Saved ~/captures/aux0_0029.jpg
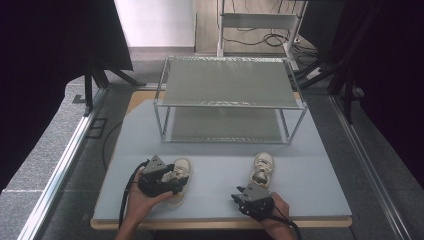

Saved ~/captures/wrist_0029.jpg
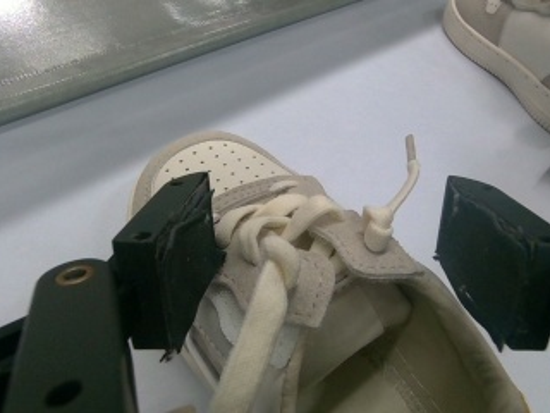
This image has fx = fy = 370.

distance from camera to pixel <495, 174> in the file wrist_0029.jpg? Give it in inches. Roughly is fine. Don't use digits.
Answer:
eight inches
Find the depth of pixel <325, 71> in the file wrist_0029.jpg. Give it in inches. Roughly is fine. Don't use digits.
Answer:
ten inches
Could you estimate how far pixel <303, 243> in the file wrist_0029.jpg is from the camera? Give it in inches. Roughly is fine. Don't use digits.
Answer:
four inches
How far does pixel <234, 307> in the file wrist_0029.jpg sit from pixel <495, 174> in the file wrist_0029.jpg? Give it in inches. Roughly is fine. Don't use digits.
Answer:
seven inches
